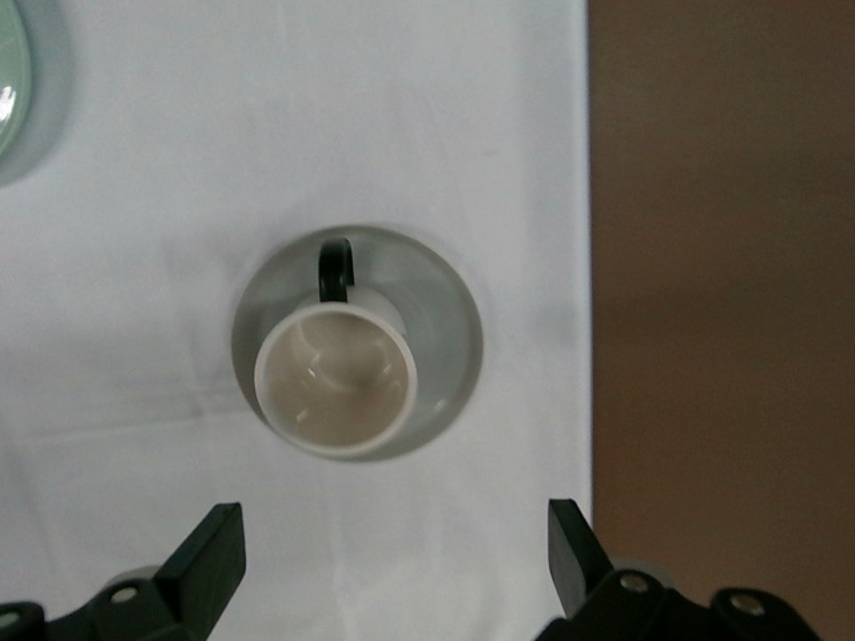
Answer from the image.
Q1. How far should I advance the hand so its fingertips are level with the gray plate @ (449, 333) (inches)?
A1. 8.8 in

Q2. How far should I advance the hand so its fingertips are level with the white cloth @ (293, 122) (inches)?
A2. 7.7 in

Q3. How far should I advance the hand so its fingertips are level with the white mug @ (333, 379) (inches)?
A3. 8.8 in

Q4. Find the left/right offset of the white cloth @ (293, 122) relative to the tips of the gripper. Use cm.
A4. 7.8 cm left

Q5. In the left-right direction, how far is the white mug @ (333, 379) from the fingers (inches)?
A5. 2.3 in left

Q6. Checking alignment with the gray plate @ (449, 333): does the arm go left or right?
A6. right

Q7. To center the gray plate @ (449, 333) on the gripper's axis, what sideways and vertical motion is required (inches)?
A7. 1.0 in right, then 1.0 in up

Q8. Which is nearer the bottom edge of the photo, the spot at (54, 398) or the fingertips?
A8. the fingertips

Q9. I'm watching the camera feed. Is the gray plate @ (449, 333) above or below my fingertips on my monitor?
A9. above

